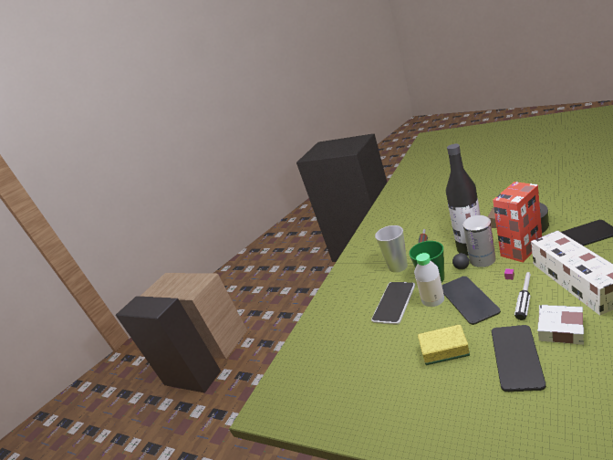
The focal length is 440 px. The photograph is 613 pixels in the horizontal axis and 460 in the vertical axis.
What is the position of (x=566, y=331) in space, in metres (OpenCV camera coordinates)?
(0.496, 0.195, 0.796)

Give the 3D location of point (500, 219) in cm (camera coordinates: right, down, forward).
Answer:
(47.5, -2.6, 103.3)

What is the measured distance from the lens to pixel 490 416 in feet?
2.424

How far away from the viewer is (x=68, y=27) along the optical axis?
2465 millimetres

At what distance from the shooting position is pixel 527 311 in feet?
2.931

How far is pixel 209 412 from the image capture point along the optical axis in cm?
207.9

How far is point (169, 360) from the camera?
2.161m

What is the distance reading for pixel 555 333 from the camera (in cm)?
80.8

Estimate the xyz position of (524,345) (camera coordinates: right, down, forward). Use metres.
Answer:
(0.431, 0.228, 0.828)

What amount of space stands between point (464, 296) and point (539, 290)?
164 millimetres

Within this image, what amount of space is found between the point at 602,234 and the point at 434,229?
443 millimetres

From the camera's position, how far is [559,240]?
0.964m

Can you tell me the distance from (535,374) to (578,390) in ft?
0.232

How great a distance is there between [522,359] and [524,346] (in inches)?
1.32

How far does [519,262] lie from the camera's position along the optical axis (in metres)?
1.052

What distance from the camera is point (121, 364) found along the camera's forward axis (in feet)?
8.709

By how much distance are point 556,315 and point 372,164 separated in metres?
1.754
